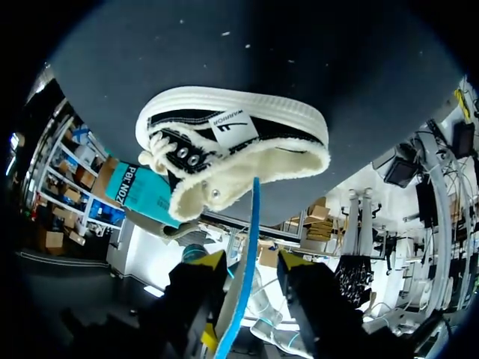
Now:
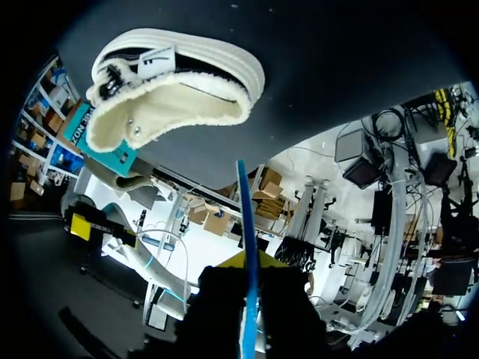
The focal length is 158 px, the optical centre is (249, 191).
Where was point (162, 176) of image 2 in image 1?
[211, 221]
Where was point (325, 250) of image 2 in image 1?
[381, 258]
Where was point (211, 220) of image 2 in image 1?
[265, 254]
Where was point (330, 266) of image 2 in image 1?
[387, 273]
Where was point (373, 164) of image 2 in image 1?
[408, 160]
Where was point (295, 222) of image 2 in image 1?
[348, 239]
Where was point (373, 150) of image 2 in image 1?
[404, 145]
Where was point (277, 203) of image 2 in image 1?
[326, 224]
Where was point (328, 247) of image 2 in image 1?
[382, 254]
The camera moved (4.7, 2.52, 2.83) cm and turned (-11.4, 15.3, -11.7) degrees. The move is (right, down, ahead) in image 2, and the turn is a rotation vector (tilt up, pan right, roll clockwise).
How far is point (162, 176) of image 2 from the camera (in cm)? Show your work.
Same point in image 1: (211, 221)
Lens distortion: too large to triangulate
Depth by eye ≈ 126.8 cm
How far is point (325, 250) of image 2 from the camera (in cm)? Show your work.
Same point in image 1: (381, 258)
Lens distortion: too large to triangulate
Depth by eye ≈ 314.6 cm
